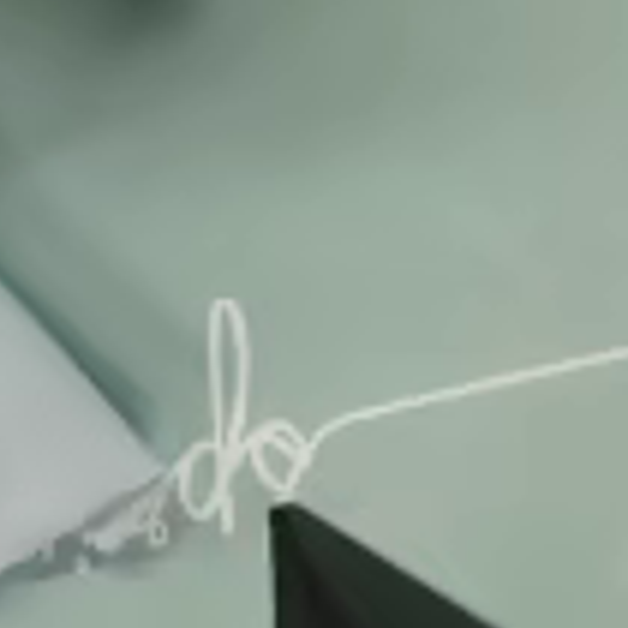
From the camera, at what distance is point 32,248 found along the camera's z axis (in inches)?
10.44

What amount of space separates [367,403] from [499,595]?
0.040m

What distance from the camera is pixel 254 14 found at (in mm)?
234

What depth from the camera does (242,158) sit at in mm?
243

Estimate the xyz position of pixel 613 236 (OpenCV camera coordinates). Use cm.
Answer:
(4.6, -1.2, 22.4)

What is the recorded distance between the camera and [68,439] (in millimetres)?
270

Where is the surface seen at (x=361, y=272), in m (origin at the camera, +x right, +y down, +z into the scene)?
(0.008, -0.007, 0.243)

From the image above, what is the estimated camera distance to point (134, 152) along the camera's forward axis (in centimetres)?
25.1

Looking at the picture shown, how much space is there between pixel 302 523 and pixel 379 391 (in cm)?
6.2

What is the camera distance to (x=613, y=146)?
21.9cm

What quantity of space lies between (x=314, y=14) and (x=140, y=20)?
1.30 inches

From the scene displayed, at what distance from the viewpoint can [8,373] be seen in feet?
0.889

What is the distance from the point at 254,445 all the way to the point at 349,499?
0.067 feet

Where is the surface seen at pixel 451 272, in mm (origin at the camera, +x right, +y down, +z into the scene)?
(23, -7, 236)

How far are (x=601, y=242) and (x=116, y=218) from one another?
88 mm

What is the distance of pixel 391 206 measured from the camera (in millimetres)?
236

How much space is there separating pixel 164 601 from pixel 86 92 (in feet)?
0.346

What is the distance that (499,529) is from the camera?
248 mm
